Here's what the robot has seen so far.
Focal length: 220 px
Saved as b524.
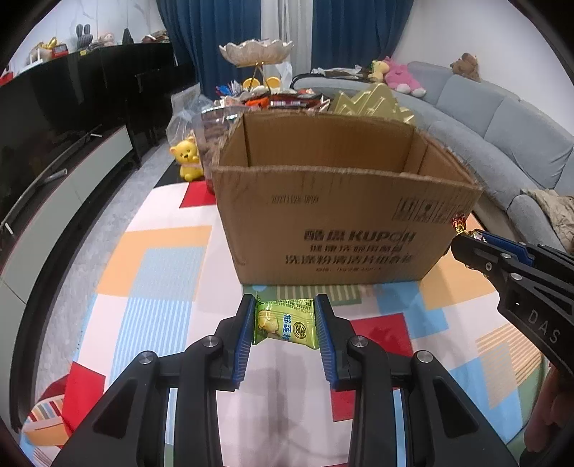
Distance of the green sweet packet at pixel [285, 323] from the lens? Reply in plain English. Around 4.3 inches.
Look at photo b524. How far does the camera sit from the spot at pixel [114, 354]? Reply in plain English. 7.1 inches from the camera.
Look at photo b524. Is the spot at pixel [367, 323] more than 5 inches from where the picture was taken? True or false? true
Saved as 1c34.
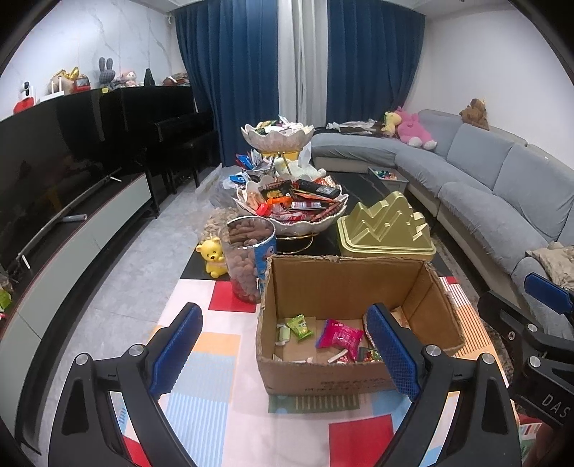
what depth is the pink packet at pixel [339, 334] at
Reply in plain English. Looks like 12.5 inches.
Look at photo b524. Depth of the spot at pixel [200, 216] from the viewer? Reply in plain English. About 13.3 inches from the camera.
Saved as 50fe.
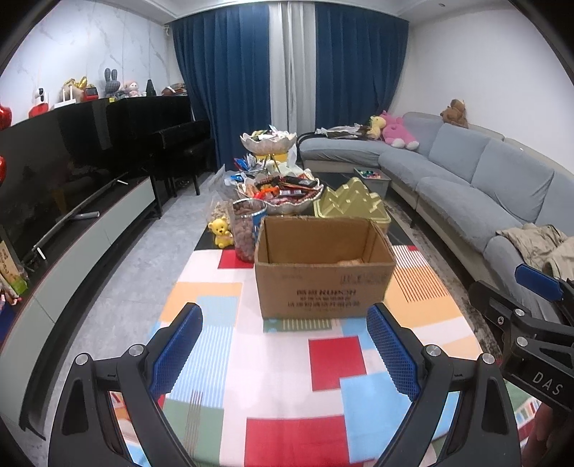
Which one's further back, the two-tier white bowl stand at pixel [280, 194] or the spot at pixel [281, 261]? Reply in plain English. It would be the two-tier white bowl stand at pixel [280, 194].
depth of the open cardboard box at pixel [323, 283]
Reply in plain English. Roughly 13.9 inches.
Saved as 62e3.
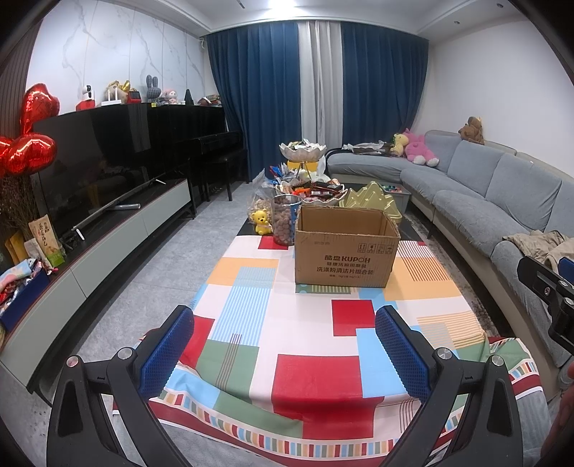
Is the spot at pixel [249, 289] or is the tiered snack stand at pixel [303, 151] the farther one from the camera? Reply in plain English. The tiered snack stand at pixel [303, 151] is farther.
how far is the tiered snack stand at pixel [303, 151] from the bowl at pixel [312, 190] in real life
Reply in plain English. It comes to 6.3 inches.
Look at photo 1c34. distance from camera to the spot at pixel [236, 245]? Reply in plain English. It's 16.3 inches away.
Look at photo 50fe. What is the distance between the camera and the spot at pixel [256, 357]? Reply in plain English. Looks like 14.0 inches.
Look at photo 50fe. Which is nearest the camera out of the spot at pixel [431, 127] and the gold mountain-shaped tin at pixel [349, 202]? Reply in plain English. The gold mountain-shaped tin at pixel [349, 202], it seems.
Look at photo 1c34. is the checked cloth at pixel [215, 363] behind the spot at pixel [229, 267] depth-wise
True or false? false
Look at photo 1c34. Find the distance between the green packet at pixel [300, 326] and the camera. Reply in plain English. Looks like 13.6 inches.
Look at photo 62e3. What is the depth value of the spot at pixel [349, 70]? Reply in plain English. 83.2 inches.
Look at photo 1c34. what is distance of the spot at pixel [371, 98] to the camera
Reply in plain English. The camera is 81.9 inches from the spot at pixel [371, 98].
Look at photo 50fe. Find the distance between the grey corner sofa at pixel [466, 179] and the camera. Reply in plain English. Approximately 50.8 inches.
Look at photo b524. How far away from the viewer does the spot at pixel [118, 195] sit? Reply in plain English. I'd say 45.6 inches.
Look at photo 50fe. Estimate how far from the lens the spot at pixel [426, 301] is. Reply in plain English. I'd say 17.0 inches.
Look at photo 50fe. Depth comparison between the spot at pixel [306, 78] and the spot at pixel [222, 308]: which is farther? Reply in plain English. The spot at pixel [306, 78], I'd say.
